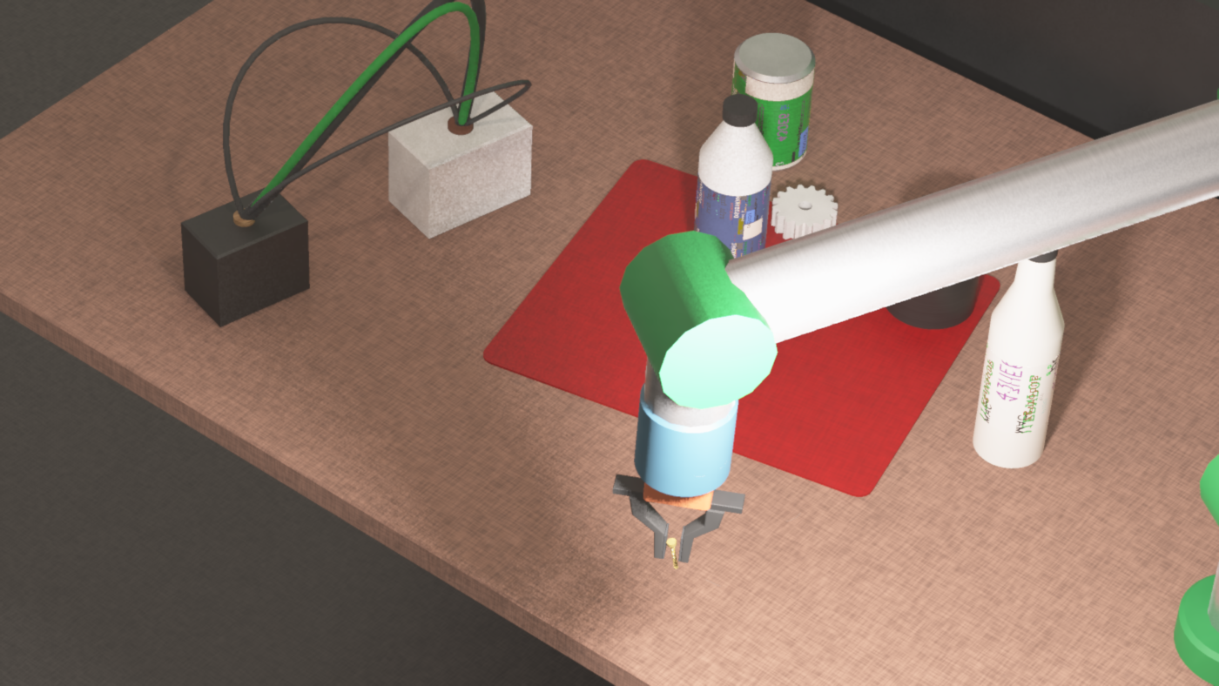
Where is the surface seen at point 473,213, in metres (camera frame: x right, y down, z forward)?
(-0.123, -0.117, 3.080)

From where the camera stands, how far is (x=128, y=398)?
400.7 cm

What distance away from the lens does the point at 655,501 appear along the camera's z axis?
94.27 inches

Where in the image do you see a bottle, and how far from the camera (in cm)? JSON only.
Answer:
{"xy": [735, 179], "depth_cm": 293.7}

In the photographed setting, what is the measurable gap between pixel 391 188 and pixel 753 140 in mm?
357

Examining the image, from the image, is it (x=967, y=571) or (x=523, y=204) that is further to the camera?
(x=523, y=204)

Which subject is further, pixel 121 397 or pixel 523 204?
pixel 121 397

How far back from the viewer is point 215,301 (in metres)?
2.950

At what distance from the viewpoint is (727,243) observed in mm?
2985

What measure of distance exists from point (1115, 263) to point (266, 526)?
118.3 centimetres

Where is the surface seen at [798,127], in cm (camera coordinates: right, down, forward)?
(17.3, -19.7, 312.8)

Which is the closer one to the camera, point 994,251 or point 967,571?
point 994,251

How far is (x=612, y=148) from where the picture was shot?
3.172 metres

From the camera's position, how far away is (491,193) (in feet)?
10.105

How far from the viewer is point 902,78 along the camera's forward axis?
3.268 metres

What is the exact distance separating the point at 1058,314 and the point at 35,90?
2011 mm

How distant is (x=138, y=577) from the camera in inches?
149.29

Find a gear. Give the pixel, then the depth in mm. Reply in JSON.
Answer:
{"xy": [803, 211], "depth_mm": 3079}

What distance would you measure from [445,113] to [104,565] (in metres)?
0.960
